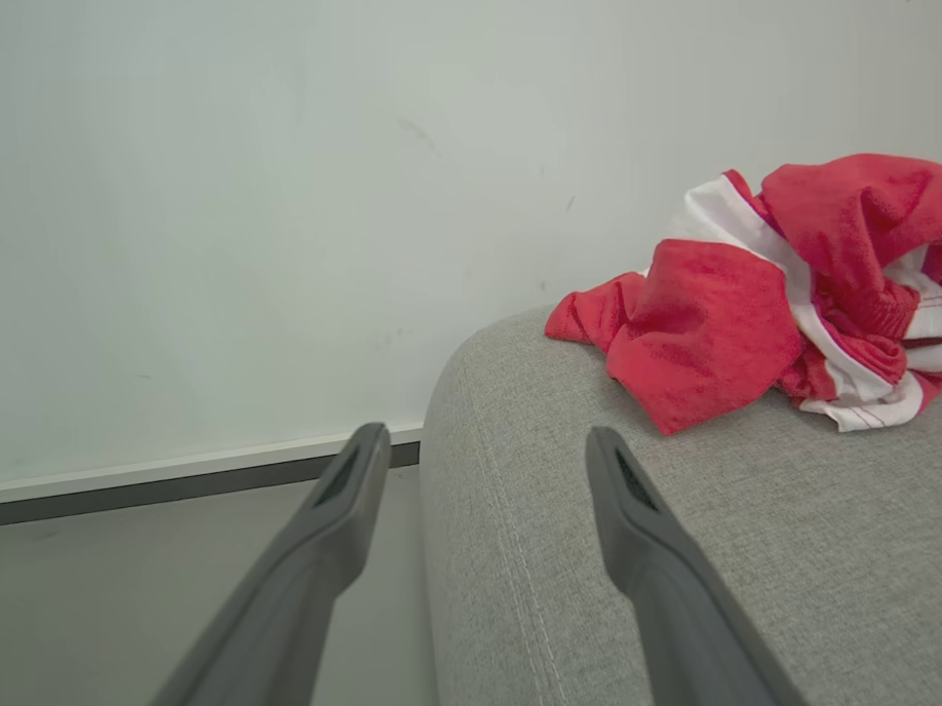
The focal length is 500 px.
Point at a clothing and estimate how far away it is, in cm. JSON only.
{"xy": [829, 287], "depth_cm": 20.1}
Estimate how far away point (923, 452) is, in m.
0.195
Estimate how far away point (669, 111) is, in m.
0.521
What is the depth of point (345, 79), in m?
0.456
